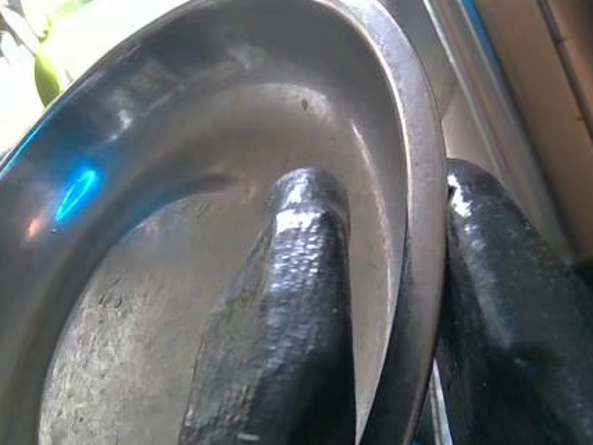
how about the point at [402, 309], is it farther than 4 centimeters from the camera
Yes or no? Yes.
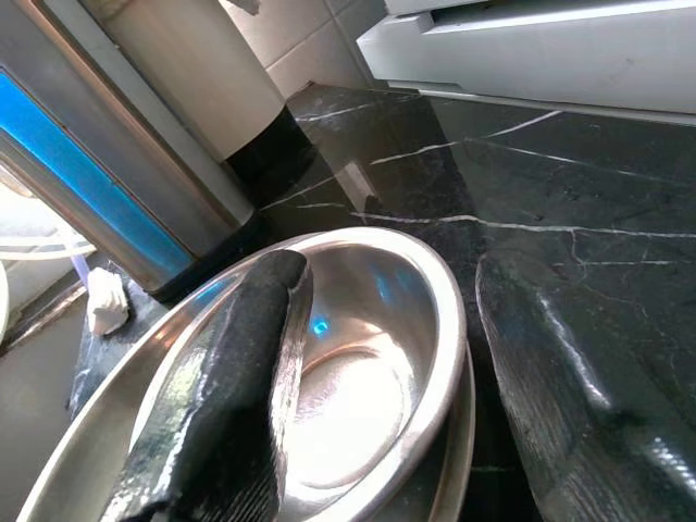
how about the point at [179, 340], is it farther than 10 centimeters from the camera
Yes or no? Yes.
